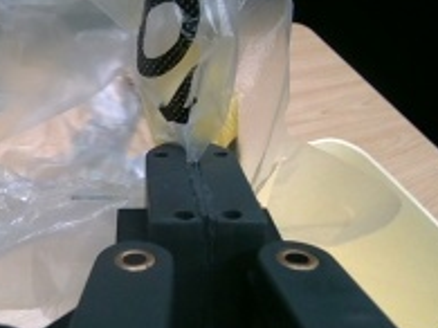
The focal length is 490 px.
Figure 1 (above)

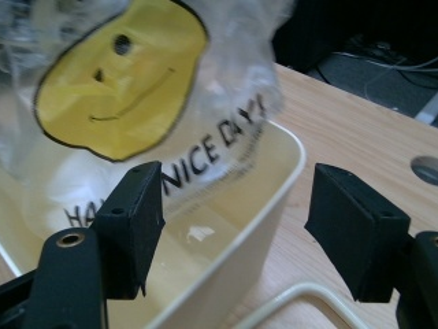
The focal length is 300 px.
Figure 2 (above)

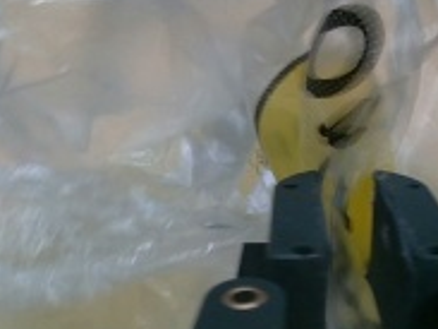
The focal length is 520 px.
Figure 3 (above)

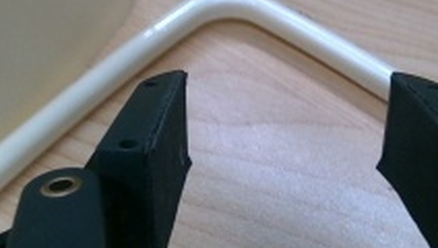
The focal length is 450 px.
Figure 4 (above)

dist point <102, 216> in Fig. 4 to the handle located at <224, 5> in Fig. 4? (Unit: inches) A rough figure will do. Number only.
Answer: 6
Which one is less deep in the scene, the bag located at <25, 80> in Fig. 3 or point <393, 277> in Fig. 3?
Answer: point <393, 277> in Fig. 3
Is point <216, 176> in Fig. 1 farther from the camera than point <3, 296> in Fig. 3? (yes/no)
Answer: No
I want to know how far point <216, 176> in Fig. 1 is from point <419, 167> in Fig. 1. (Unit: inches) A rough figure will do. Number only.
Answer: 22
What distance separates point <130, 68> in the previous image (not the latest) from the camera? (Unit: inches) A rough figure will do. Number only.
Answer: 15
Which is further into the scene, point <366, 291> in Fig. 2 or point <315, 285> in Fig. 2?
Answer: point <315, 285> in Fig. 2
